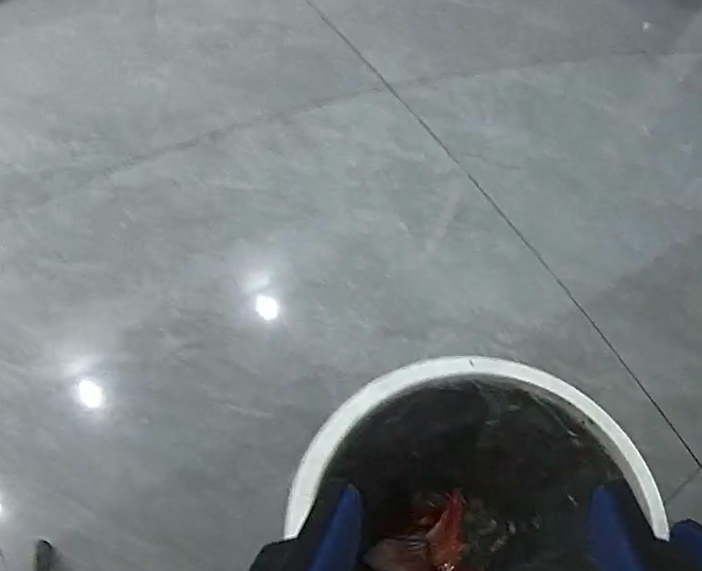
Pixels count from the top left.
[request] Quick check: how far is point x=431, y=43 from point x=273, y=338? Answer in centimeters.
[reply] 76.3
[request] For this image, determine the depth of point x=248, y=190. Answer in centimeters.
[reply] 80.2
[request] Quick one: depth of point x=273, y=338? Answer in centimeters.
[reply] 67.1
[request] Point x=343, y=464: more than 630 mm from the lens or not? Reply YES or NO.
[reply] NO.
